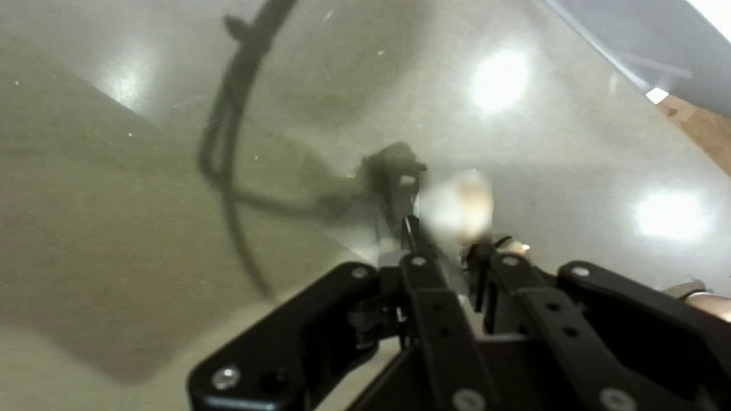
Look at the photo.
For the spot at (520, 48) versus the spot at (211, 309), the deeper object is the spot at (211, 309).
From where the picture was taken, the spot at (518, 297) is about 10.8 centimetres away.
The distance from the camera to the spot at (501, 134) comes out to 19.9 centimetres.
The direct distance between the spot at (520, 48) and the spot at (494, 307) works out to 11.8 centimetres.
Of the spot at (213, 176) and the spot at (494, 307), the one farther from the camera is the spot at (213, 176).
